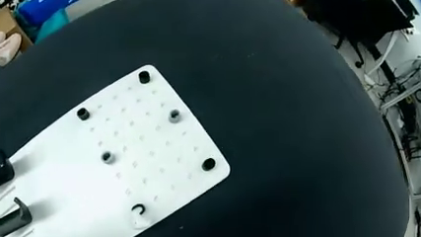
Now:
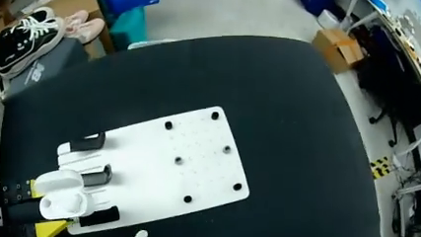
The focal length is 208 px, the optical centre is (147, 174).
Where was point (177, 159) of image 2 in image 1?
[106, 156]
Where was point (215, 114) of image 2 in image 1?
[144, 74]
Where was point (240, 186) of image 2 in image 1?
[212, 161]
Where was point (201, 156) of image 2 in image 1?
[140, 139]
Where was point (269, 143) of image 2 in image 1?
[235, 90]
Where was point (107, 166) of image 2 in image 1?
[18, 201]
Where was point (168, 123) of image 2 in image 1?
[81, 112]
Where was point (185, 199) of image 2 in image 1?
[136, 210]
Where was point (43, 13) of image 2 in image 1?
out of view
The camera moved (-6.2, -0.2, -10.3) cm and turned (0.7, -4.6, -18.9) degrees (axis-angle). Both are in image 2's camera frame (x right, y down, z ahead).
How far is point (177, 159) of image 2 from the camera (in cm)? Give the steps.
Match in image 1: (106, 156)
Lens distortion: small
With the camera's turn undone = (106, 156) rotated by (-0.7, 4.6, 18.9) degrees = (130, 149)
Disparity in x = 130 - 177 = -47 px
Pixels from centre = 130 - 147 = -17 px
Depth = (focal length * move right - pixels from centre * move ahead) / disparity = (208 * (-6.2) - (-17) * (-10.3)) / (-47) = (-1289.6 - 175.1) / (-47) = -1464.7 / (-47) = 31.2 cm
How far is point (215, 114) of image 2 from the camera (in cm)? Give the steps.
Match in image 1: (144, 74)
Lens distortion: too large to triangulate
Depth: about 31.8 cm
